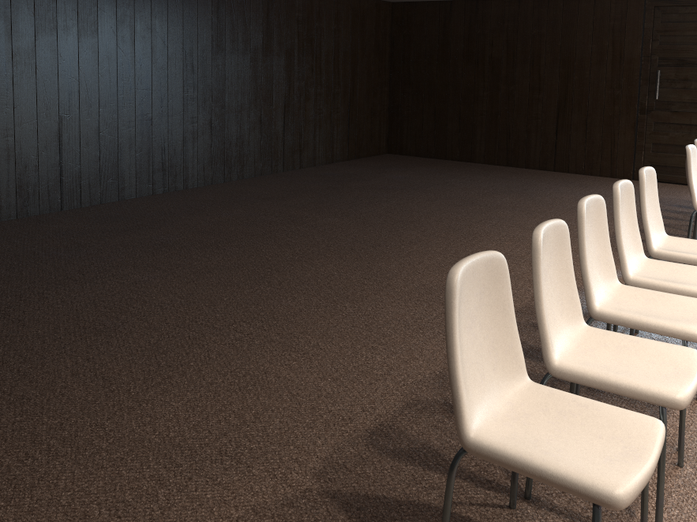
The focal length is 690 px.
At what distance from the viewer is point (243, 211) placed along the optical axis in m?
6.74

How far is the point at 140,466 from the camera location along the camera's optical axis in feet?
8.70

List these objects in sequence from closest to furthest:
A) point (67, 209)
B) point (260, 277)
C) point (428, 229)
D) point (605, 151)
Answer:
point (260, 277), point (428, 229), point (67, 209), point (605, 151)

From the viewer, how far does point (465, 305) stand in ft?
6.69

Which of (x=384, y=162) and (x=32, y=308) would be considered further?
(x=384, y=162)

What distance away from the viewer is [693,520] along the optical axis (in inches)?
94.8

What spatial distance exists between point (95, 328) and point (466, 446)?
255 cm

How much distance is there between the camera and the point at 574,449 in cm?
192

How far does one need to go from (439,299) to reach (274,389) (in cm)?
152

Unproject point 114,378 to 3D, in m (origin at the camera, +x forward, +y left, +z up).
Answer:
(3.30, 1.06, -0.52)

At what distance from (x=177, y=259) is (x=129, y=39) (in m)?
2.90

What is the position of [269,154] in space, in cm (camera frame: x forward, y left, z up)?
(886, 102, 136)

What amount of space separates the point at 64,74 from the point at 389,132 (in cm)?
586

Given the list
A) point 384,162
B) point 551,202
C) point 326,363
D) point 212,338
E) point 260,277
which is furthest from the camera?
point 384,162

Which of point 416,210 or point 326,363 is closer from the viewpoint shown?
point 326,363

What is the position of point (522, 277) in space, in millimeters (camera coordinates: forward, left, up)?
(4878, -1209, -114)

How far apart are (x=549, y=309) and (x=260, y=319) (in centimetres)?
193

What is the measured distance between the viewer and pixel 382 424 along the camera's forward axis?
296 centimetres

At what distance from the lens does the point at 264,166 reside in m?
8.82

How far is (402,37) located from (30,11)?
20.1 feet

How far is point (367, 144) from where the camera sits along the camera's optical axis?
1070 centimetres

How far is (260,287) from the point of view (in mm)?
4575

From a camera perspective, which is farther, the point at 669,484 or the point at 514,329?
the point at 669,484
